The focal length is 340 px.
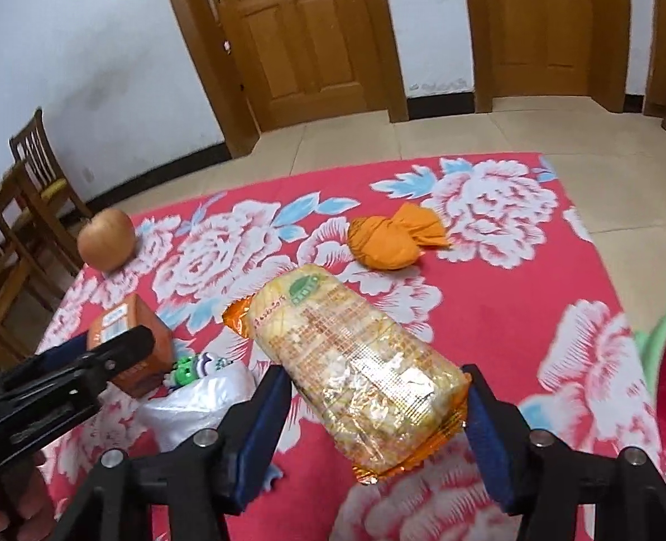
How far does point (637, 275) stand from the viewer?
2.299 ft

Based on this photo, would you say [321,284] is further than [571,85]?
No

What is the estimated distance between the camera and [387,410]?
3.92 inches

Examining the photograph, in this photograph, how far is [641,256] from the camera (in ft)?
2.404

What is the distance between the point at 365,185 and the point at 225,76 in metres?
1.723

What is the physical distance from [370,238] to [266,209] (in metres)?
0.137

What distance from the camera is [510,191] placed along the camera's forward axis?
0.248 metres

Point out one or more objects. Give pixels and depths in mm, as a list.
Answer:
- red flowered tablecloth (510,299): 183 mm
- white plastic bag (197,400): 162 mm
- crumpled orange wrapper (393,243): 211 mm

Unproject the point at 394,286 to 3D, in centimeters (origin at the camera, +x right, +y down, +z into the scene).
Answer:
(3.9, 1.0, 21.4)

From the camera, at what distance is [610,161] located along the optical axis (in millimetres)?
1059

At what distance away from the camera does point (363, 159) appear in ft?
4.735

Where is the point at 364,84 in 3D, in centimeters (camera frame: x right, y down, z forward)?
(14.7, -102.2, 168.1)

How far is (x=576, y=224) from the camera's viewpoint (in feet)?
0.676

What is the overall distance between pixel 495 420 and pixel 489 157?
28.0cm

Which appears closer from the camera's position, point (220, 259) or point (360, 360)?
point (360, 360)

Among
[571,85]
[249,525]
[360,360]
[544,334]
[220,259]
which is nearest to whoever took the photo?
[360,360]

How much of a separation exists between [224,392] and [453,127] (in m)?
1.647

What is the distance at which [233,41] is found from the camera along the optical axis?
5.115 ft
